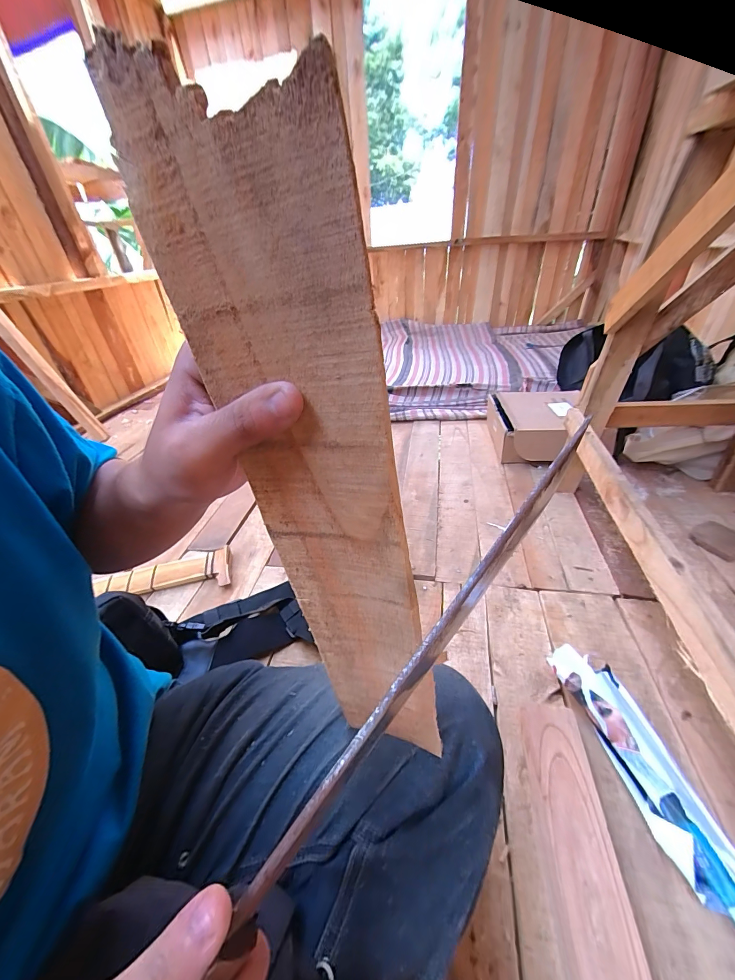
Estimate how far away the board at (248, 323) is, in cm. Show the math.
Edge pixels: (150, 46), (360, 724)
Real size ~ 36.1 cm
Apparent size = sqrt((360 - 150)**2 + (724 - 46)**2) = 710 px
Focal length ~ 340 px
Distance from the camera = focal length * real size / apparent size = 340 * 36.1 / 710 = 17.3 cm
